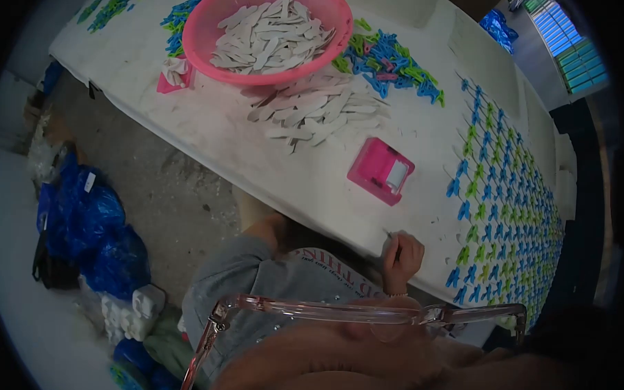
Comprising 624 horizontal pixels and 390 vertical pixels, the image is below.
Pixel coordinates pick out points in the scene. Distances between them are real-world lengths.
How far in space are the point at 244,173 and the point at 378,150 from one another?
26.4cm

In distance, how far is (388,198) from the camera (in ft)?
1.312

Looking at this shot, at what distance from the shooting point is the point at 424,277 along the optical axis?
0.436 metres

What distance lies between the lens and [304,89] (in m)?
0.405

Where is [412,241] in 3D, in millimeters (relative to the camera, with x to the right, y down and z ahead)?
(199, 92, 381)

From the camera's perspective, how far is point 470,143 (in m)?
0.441

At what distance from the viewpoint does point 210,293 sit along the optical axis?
7.10 inches

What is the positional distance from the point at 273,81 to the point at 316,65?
8.1 cm

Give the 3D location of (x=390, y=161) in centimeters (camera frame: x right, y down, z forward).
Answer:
(15.4, -6.5, 39.2)

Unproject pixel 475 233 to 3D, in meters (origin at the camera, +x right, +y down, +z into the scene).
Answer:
(0.425, 0.097, 0.424)

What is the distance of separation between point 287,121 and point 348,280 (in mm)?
304

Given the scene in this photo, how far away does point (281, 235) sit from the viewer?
1.586 ft

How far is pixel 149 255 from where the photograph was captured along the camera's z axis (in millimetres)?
1130

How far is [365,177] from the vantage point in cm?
38.8

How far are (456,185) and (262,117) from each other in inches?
18.51

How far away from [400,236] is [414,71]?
388 mm

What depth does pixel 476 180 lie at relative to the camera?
1.435 feet
